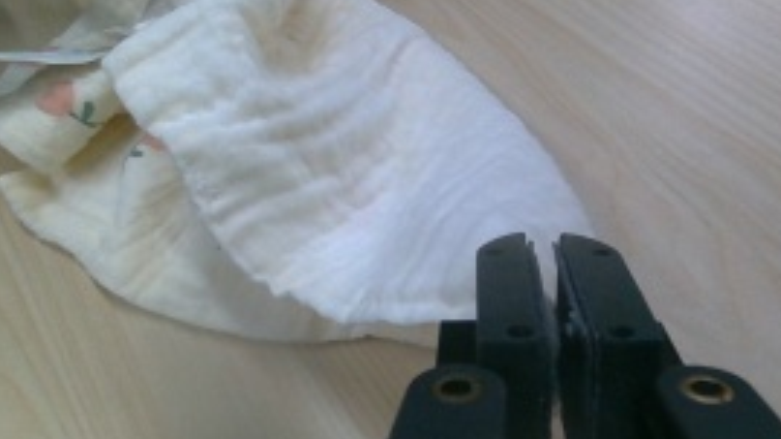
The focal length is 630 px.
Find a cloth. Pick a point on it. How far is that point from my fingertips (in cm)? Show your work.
Where the fingertips would meet: at (536, 298), depth ≈ 11.2 cm
Cloth: at (280, 170), depth ≈ 15.9 cm
Forward = object depth − fingertip depth = 15.9 − 11.2 = 4.7 cm
Right of the fingertips ≈ -6.1 cm
Down from the fingertips ≈ -2.9 cm
Straight-line distance = √(forward² + right² + down²) = √(4.7² + (-6.1)² + (-2.9)²) = 8.2 cm
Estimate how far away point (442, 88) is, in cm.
18.8
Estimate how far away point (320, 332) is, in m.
0.170
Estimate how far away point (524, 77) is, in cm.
22.7
